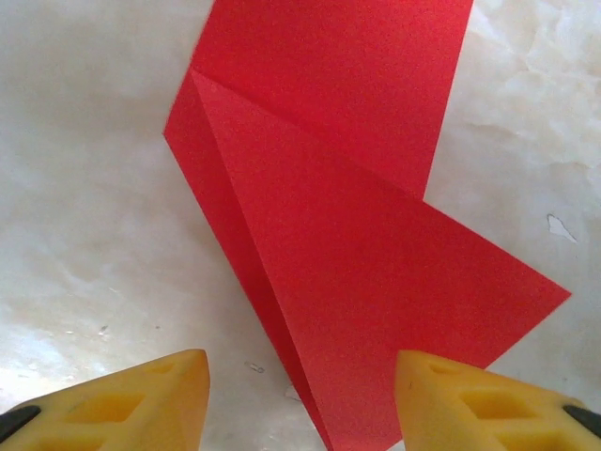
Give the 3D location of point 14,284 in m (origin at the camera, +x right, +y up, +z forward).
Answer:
(-0.090, -0.017, 0.115)

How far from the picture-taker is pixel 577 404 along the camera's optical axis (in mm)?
66

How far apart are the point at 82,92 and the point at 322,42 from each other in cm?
8.7

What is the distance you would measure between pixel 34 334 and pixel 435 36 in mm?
180

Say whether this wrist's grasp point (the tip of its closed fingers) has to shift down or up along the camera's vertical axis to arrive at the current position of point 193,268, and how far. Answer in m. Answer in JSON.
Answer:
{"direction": "up", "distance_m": 0.022}

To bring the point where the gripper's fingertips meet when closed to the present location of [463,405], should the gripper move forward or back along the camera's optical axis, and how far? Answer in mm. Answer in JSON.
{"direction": "back", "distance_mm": 29}

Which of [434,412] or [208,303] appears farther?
[208,303]

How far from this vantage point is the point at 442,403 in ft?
0.216

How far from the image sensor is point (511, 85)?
0.500ft

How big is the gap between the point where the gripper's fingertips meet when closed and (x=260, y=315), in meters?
0.036

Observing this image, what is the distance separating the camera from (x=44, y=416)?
0.062 metres

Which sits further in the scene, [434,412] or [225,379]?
[225,379]

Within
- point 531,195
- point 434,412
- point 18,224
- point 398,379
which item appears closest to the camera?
point 434,412

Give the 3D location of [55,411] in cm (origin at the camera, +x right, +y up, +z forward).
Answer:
(-4.2, -3.1, 6.3)

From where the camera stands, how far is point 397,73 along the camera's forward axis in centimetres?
14.3

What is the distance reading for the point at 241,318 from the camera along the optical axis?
12.6 centimetres

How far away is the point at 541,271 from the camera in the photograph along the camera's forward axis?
0.147 meters

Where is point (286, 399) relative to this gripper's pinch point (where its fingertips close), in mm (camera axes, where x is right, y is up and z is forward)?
(-5, -23, 33)

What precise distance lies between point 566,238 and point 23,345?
20.2 centimetres

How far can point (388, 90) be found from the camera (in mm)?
142

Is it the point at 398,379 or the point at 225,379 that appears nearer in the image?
the point at 398,379

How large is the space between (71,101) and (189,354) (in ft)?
0.313

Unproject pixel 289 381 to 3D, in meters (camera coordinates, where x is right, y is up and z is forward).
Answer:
(-0.004, -0.053, 0.127)

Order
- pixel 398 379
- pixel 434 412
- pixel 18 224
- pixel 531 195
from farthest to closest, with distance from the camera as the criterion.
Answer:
pixel 531 195
pixel 18 224
pixel 398 379
pixel 434 412

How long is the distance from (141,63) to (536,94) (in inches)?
6.19

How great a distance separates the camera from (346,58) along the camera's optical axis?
0.459ft

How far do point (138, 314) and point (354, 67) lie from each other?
0.118 m
